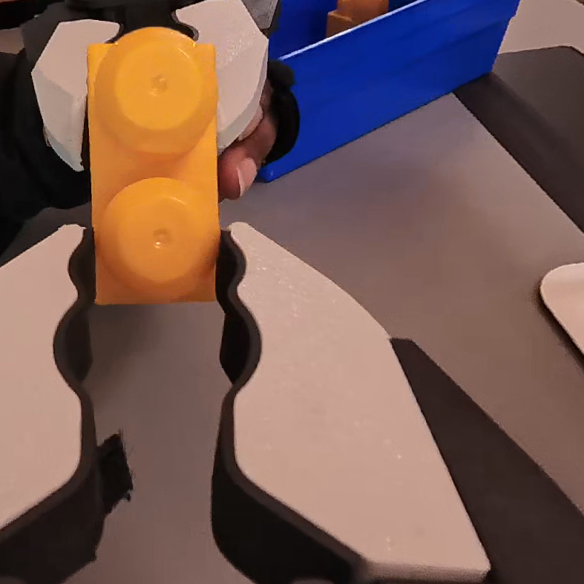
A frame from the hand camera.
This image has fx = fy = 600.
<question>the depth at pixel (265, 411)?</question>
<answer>Around 8.3 cm.</answer>
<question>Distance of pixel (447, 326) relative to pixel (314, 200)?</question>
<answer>Around 14.0 cm.</answer>
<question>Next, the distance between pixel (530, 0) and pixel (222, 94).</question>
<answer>Around 66.9 cm.</answer>
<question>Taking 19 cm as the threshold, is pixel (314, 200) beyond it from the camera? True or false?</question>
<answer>True.</answer>
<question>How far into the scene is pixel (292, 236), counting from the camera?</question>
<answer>Around 42.0 cm.</answer>
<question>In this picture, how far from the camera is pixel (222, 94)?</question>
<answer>Around 17.3 cm.</answer>
